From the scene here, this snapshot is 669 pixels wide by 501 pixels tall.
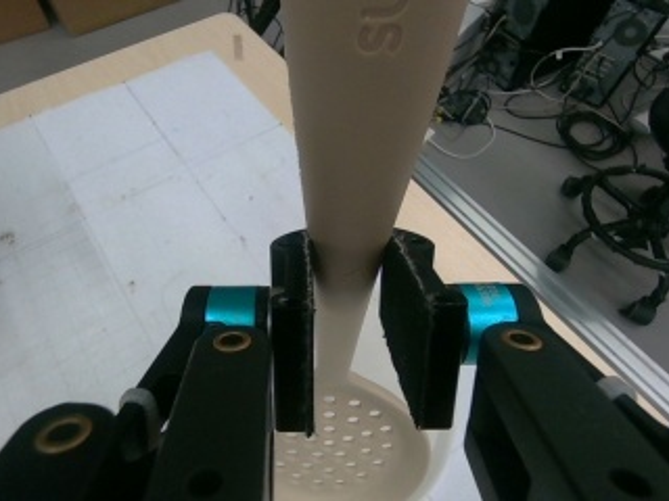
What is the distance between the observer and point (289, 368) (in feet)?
0.257

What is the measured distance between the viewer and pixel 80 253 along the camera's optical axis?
45.2cm

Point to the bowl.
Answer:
(350, 439)

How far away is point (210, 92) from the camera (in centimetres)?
59.4

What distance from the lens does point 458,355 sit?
0.078 meters

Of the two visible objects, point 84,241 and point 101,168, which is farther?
point 101,168

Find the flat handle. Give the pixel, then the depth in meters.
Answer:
(350, 251), 0.094 meters

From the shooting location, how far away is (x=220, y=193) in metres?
0.504

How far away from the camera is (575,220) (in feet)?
4.442

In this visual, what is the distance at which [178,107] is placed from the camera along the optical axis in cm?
57.5

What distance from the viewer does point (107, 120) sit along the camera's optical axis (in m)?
0.558

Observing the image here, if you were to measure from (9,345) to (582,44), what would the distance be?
1734 millimetres

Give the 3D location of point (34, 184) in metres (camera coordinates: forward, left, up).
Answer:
(0.497, 0.346, 0.076)

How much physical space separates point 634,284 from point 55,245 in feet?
4.495

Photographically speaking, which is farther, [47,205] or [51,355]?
[47,205]

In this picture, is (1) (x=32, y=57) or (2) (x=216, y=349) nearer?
(2) (x=216, y=349)

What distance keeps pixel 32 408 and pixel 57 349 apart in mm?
53

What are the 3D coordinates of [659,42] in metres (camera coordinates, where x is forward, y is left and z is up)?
(1.718, -1.165, 0.750)

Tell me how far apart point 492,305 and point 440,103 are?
62.45 inches
